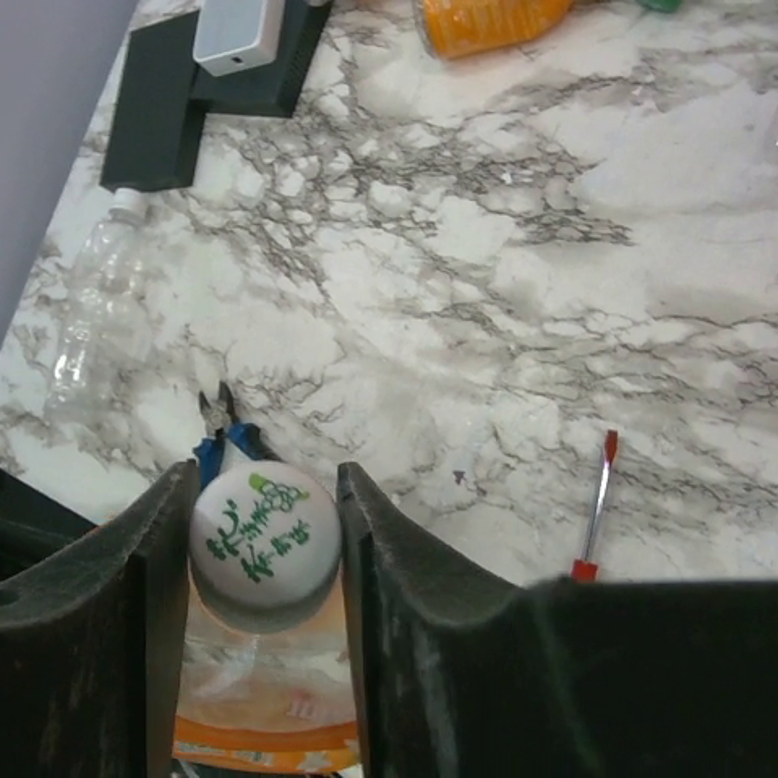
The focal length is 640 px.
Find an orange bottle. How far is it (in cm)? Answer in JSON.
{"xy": [459, 28], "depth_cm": 40.4}
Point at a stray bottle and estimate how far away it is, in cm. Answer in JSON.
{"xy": [106, 333], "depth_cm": 60.0}
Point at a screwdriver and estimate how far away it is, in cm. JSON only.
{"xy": [581, 566], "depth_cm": 34.1}
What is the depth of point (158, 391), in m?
0.552
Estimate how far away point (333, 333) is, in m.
0.465
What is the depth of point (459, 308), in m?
0.417
